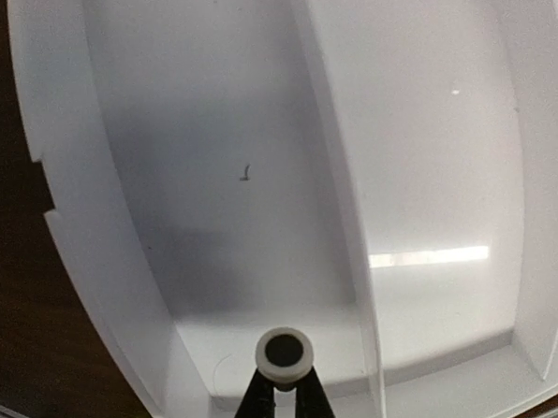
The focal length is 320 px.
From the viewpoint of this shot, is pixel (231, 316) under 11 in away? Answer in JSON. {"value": true}
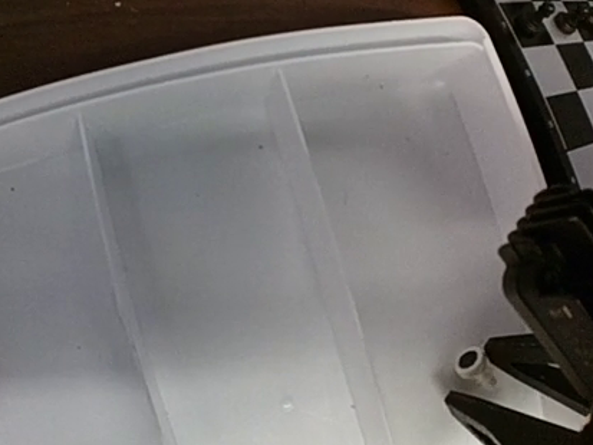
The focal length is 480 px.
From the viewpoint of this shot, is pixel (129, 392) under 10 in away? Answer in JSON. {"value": true}
